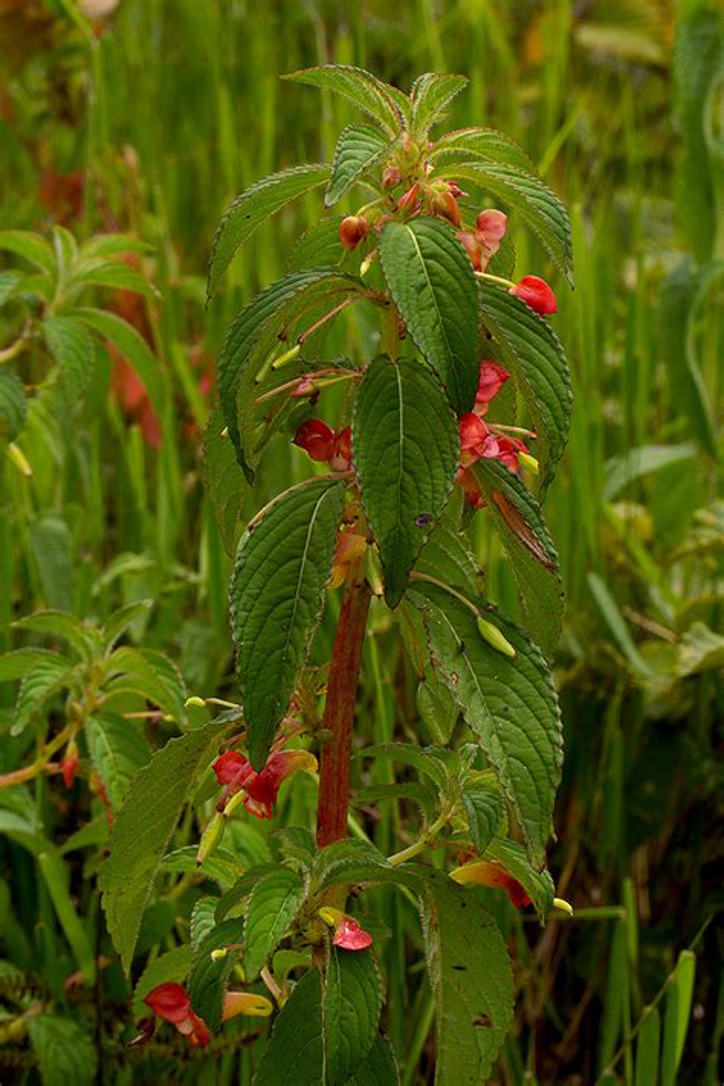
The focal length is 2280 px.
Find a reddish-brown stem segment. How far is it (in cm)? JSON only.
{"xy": [341, 709], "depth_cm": 78.3}
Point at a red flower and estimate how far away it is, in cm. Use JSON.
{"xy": [263, 779], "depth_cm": 78.1}
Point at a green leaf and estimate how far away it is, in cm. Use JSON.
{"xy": [281, 602], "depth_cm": 73.4}
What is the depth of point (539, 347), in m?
0.75
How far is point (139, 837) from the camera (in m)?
0.80
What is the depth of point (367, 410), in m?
0.74
